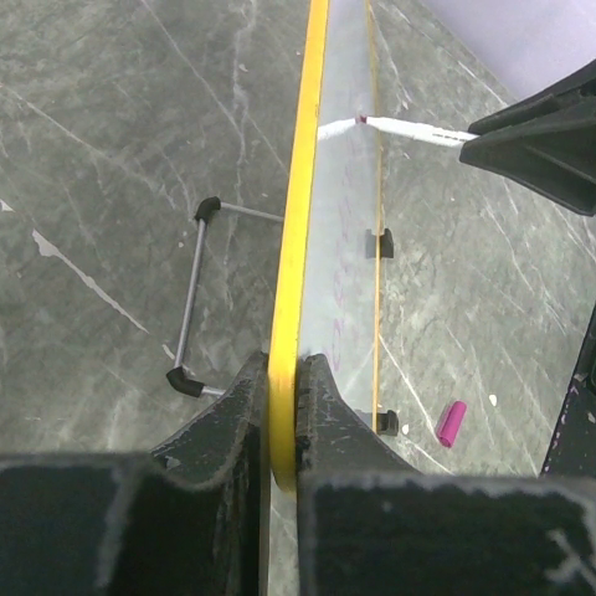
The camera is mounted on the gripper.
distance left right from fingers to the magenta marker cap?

Right: 12.6 cm.

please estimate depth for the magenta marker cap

45.6 cm.

